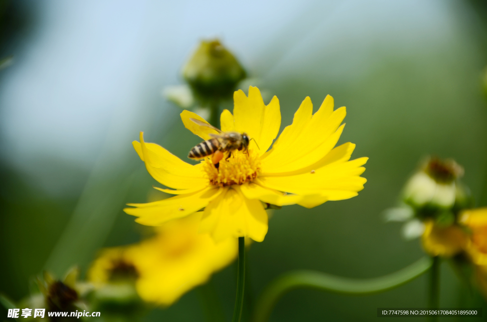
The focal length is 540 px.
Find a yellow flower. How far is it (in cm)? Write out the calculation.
Position in the image: (256, 168)
Endpoints: (125, 209), (353, 145)
Span in pixels = √((353 − 125)² + (209 − 145)²) = 237 px
Actual span ≈ 4.4 cm
Depth = focal length × actual span ÷ span in pixels = 540 × 4.4 ÷ 237 = 10.0 cm
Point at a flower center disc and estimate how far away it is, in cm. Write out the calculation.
Position in the image: (233, 168)
Endpoints: (208, 174), (260, 163)
Span in pixels = √((260 − 208)² + (174 − 163)²) = 53 px
Actual span ≈ 1.0 cm
Depth = focal length × actual span ÷ span in pixels = 540 × 1.0 ÷ 53 = 10.2 cm
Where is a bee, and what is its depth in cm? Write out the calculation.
Position in the image: (219, 144)
Endpoints: (190, 149), (252, 139)
Span in pixels = √((252 − 190)² + (149 − 139)²) = 63 px
Actual span ≈ 1.2 cm
Depth = focal length × actual span ÷ span in pixels = 540 × 1.2 ÷ 63 = 10.3 cm
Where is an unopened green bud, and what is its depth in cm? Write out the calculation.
Position in the image: (213, 72)
Endpoints: (207, 41), (218, 99)
Span in pixels = √((218 − 207)² + (99 − 41)²) = 59 px
Actual span ≈ 1.5 cm
Depth = focal length × actual span ÷ span in pixels = 540 × 1.5 ÷ 59 = 13.7 cm
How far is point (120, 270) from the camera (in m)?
0.14
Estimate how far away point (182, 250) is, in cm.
17.7
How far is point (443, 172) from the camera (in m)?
0.12
